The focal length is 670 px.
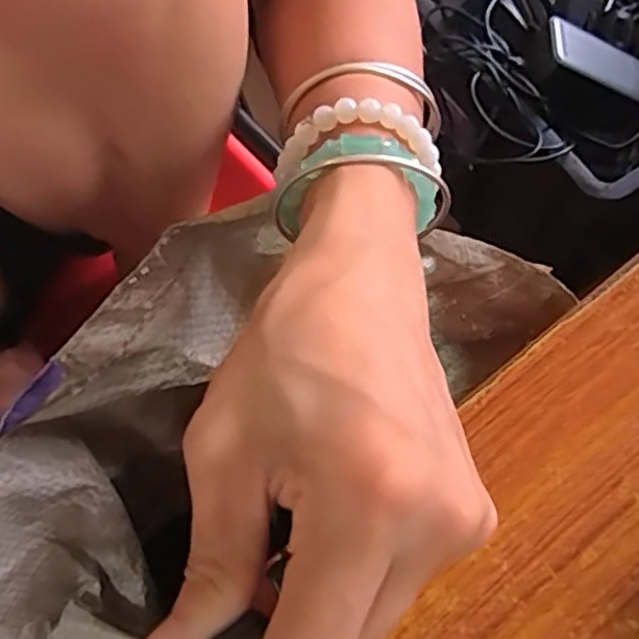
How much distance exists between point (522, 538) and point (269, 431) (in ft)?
0.405

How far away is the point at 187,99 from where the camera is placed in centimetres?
22.4

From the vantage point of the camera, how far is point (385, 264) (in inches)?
7.02

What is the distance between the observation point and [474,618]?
216mm

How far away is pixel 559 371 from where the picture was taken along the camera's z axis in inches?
9.48

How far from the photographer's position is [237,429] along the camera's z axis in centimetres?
14.9

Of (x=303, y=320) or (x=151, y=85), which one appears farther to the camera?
(x=151, y=85)

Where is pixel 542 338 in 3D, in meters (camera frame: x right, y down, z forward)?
(0.084, 0.007, 0.247)

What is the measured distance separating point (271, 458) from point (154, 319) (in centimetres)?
14.5

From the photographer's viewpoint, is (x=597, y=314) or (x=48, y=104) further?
(x=597, y=314)

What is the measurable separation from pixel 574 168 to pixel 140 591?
0.482 m

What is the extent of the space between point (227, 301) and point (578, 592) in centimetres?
20.0

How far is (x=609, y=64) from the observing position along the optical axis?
0.619 metres

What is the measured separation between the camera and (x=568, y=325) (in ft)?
0.809

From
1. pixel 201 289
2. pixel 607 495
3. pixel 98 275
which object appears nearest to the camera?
pixel 607 495

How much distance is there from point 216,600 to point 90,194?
0.534 ft

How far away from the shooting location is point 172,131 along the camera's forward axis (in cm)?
23.8

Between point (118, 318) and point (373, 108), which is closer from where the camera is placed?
point (373, 108)

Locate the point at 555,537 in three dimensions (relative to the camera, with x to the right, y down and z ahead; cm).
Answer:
(8.1, 7.5, 22.2)

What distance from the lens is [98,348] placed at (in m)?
0.265

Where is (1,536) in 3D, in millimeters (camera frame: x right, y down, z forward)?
(-152, 104, 325)

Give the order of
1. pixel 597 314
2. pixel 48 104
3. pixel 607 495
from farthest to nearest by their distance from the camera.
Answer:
pixel 597 314, pixel 607 495, pixel 48 104

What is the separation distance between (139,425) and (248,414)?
241 millimetres
